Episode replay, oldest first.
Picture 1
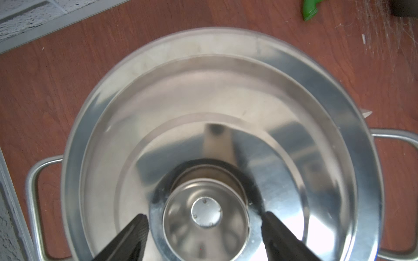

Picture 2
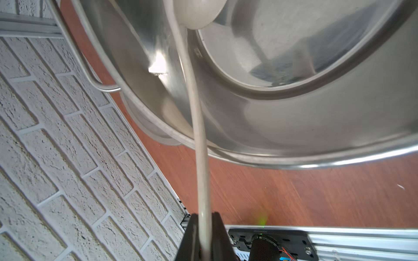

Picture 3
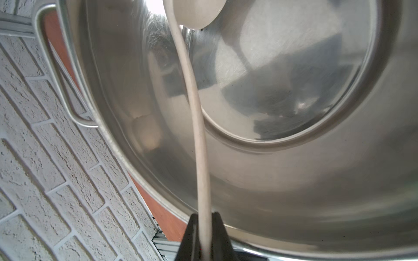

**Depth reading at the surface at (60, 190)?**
0.380 metres

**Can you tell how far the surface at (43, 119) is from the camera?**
0.393 metres

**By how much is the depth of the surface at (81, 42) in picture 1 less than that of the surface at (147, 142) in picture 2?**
0.146 metres

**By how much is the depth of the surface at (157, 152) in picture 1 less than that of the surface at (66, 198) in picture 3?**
0.267 metres

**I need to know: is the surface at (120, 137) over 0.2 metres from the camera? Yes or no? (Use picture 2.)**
Yes

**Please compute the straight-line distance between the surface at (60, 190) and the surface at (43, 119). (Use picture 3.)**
0.185 metres

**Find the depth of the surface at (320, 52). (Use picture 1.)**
0.265 metres

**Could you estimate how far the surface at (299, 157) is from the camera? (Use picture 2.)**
0.081 metres

